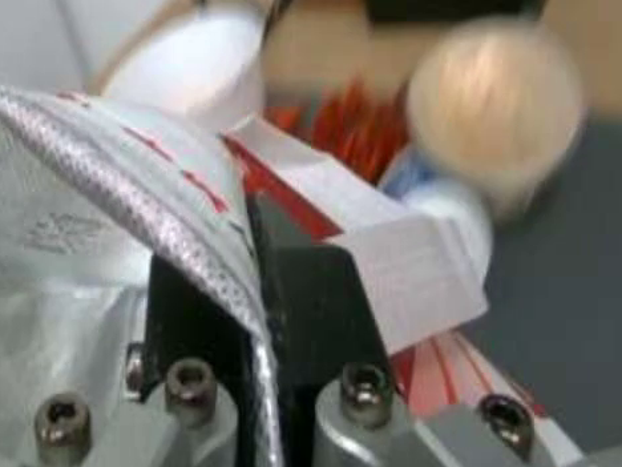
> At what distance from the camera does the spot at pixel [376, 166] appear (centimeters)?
Somewhere near 73.7 centimeters.
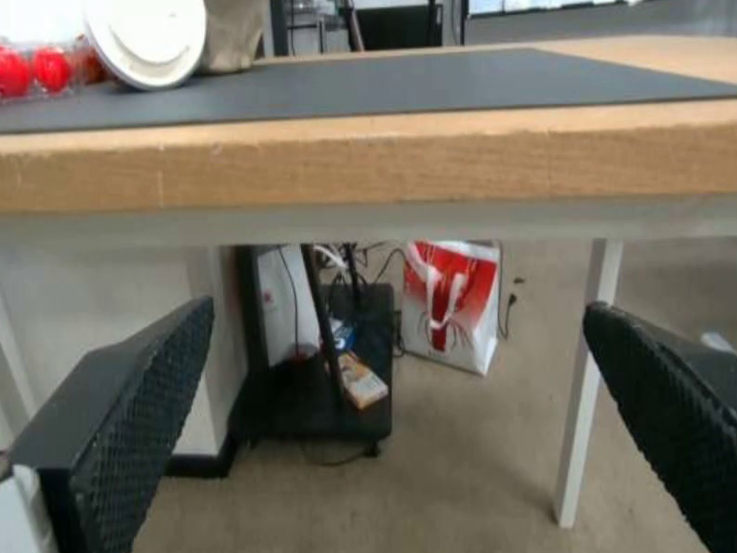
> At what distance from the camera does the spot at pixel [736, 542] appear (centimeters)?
Somewhere near 7.5 centimeters.
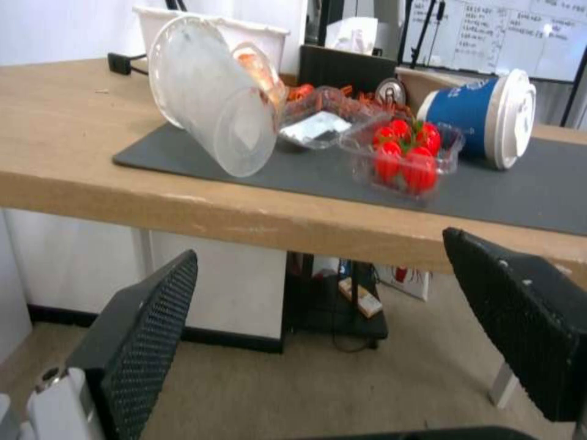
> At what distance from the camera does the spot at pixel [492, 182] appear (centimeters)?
Somewhere near 32.7 centimeters.
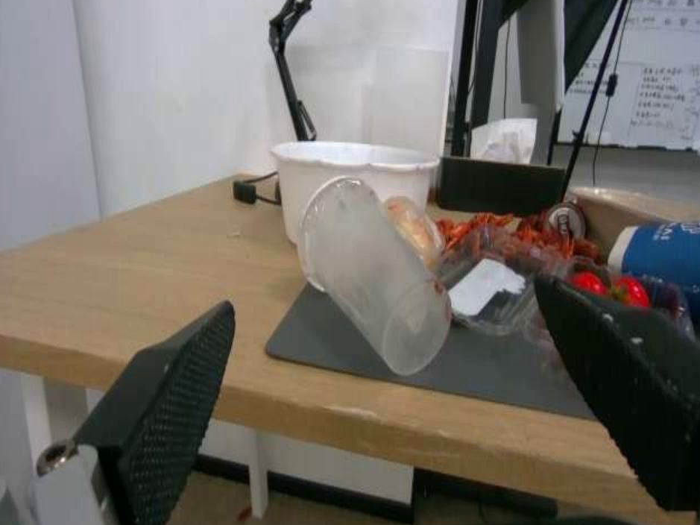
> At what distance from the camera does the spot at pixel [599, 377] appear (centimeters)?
Somewhere near 9.0 centimeters.
